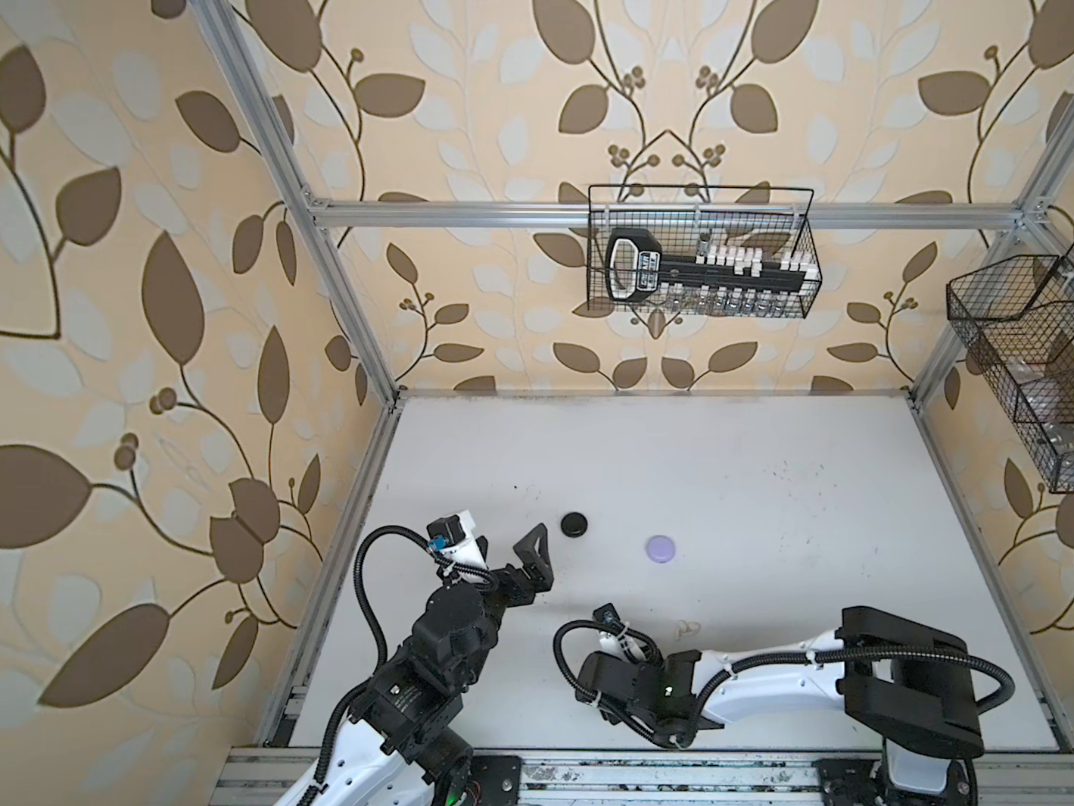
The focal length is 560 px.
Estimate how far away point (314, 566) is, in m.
1.011
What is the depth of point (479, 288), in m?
1.057
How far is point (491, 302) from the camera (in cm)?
108.6
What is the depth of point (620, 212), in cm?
91.7
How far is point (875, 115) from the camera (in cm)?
83.3
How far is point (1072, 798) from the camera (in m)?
0.752
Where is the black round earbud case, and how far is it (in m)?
(574, 524), 1.010 m
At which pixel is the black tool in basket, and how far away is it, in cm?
(636, 270), 85.2 cm
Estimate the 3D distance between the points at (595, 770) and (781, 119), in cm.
97.9
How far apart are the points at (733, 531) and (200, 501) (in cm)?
81.1
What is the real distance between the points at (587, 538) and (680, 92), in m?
0.724
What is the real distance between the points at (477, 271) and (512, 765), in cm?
82.0
